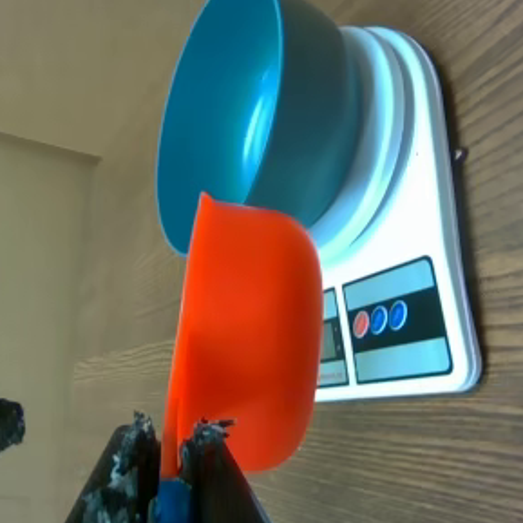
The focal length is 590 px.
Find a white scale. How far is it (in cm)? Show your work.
Pixel: (400, 346)
Edge pixels: (324, 215), (454, 209)
Size in pixels = sqrt((454 - 324)**2 + (215 - 209)**2) = 130 px
Real size ~ 6.6 cm
Distance = focal length * real size / size in pixels = 590 * 6.6 / 130 = 30.0 cm
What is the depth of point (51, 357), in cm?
103.3
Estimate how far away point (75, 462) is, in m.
0.88
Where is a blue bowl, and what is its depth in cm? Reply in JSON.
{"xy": [292, 107], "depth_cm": 27.1}
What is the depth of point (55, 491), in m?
0.97
